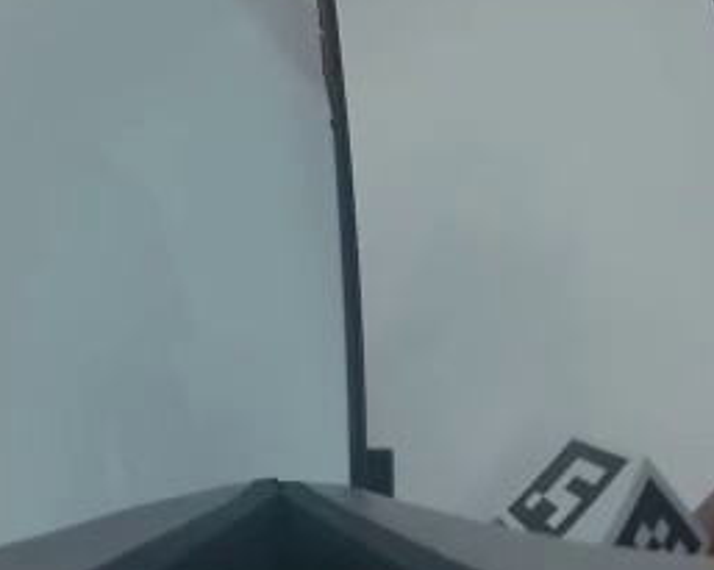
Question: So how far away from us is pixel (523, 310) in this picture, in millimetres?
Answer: 768 mm

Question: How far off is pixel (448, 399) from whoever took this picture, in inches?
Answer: 30.6 in

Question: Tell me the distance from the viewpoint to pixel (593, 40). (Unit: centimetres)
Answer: 83.6 cm

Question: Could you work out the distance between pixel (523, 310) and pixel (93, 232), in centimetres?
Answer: 75.4 cm

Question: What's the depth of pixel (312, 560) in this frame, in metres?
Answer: 0.094 m

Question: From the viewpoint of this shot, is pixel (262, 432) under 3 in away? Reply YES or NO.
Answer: NO

